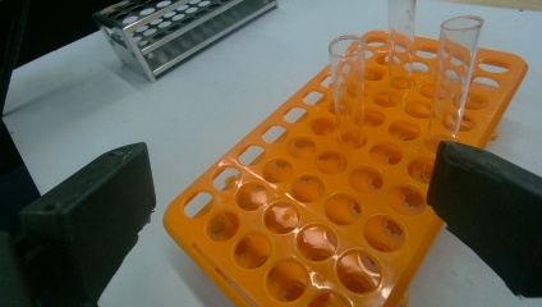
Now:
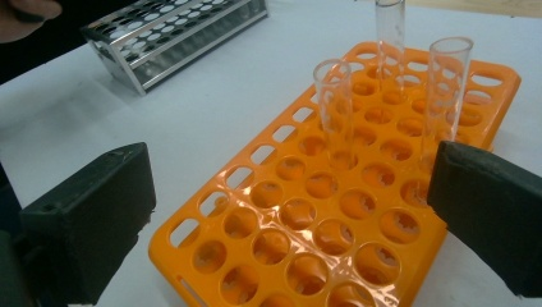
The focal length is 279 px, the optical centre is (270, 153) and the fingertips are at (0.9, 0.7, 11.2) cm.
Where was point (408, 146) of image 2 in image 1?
[415, 127]
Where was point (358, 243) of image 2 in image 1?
[366, 215]
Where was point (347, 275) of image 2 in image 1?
[355, 243]
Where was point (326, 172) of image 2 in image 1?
[336, 150]
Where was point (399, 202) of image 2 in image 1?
[406, 179]
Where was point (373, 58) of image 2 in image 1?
[383, 46]
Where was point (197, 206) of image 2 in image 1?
[210, 180]
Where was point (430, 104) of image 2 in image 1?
[438, 87]
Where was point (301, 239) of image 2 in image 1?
[310, 211]
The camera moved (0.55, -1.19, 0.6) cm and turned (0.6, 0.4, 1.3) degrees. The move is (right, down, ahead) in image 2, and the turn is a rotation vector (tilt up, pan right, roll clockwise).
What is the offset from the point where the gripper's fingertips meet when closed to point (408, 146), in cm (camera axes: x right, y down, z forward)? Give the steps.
Match in image 1: (415, 127)
Lens distortion: small
With the camera's turn undone = (415, 127) rotated by (-0.6, -0.4, -1.3) degrees = (412, 127)
Shift in y = 127 - 146 = -19 px
Pixels from centre = 127 - 153 = -26 px
Depth = (focal length · move down - pixels from centre · move ahead) / shift = (279 · (-1.19) - (-26) · 0.6) / (-19) = (-332.01 - (-15.6)) / (-19) = -316.41 / (-19) = 16.7 cm
Right of the camera = (x - centre x) · depth / focal length = (408 - 270) · 16.7 / 279 = 8.3 cm
Down from the camera = (y - centre y) · depth / focal length = (146 - 153) · 16.7 / 279 = -0.4 cm
From the fingertips = (right, down, depth) - fingertips = (8.3, -0.4, 16.7) - (0.9, 0.7, 11.2) = (7.4, -1.1, 5.5) cm
Between the fingers? no
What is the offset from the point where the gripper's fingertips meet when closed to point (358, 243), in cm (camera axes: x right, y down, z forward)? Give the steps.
Match in image 1: (366, 215)
Lens distortion: small
With the camera's turn undone = (366, 215) rotated by (-0.6, -0.4, -1.3) degrees = (365, 216)
Shift in y = 216 - 243 = -27 px
Pixels from centre = 216 - 153 = 63 px
Depth = (focal length · move down - pixels from centre · move ahead) / shift = (279 · (-1.19) - 63 · 0.6) / (-27) = (-332.01 - 37.8) / (-27) = -369.81 / (-27) = 13.7 cm
Right of the camera = (x - centre x) · depth / focal length = (358 - 270) · 13.7 / 279 = 4.3 cm
Down from the camera = (y - centre y) · depth / focal length = (243 - 153) · 13.7 / 279 = 4.4 cm
From the fingertips = (right, down, depth) - fingertips = (4.3, 4.4, 13.7) - (0.9, 0.7, 11.2) = (3.4, 3.7, 2.5) cm
Between the fingers? no
